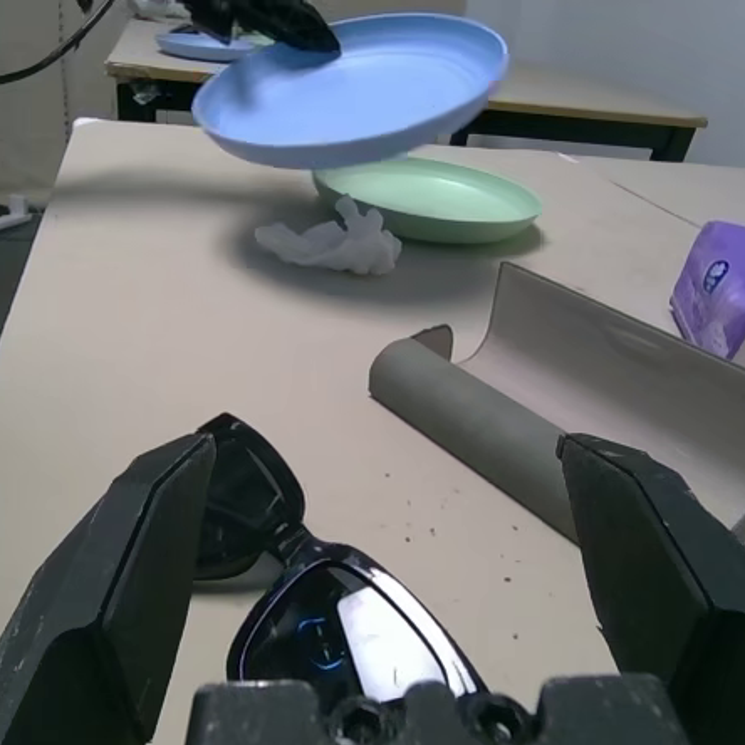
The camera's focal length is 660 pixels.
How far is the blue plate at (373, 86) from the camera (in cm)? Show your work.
True size: about 18.2 cm
Edges: (216, 139), (504, 43)
Size in pixels = sqrt((504 - 216)^2 + (139 - 43)^2) = 304 px
Distance from the camera = focal length * true size / size in pixels = 660 * 18.2 / 304 = 39.5 cm
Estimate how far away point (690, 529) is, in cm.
8.9
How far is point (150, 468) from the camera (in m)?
0.11
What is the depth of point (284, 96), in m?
0.44
